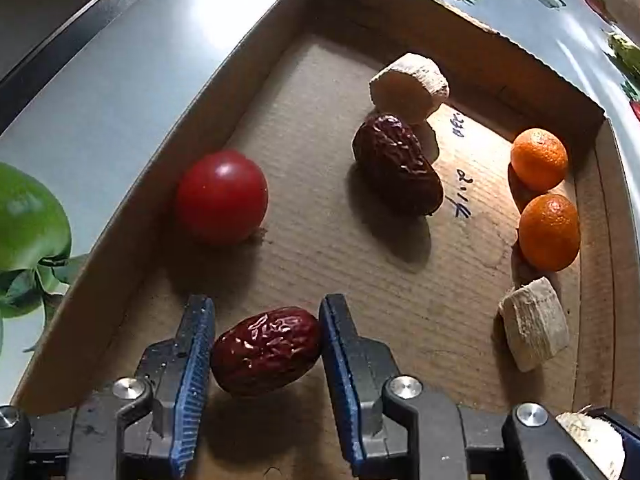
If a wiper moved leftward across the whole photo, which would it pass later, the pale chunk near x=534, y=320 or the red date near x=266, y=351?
the red date

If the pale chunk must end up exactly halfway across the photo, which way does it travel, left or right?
left

